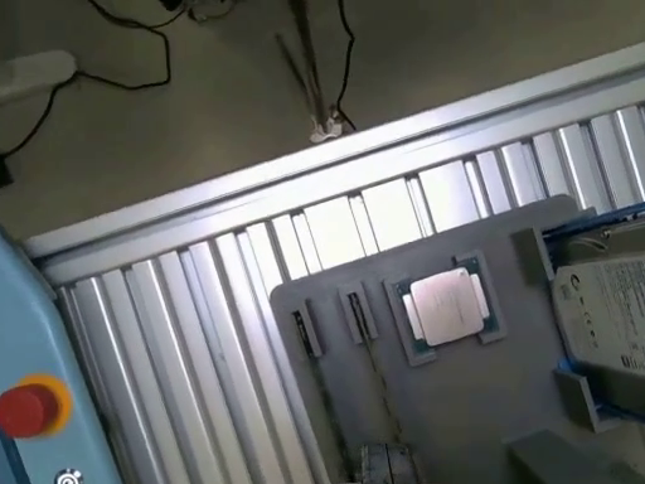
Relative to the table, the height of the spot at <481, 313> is 0.8 inches.
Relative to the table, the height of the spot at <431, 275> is 0.6 inches.
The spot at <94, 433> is 1.6 inches above the table.
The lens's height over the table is 13.0 inches.
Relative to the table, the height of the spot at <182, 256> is 0.0 inches.
